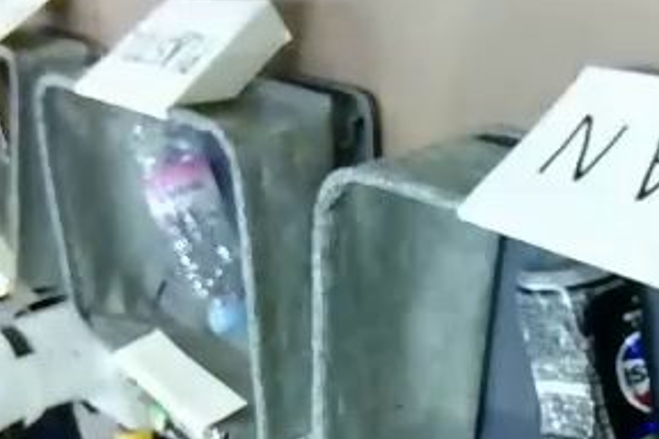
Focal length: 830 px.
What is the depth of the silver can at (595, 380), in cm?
39.0
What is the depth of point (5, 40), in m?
0.684
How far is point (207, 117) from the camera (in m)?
0.426
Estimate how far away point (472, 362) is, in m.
0.457
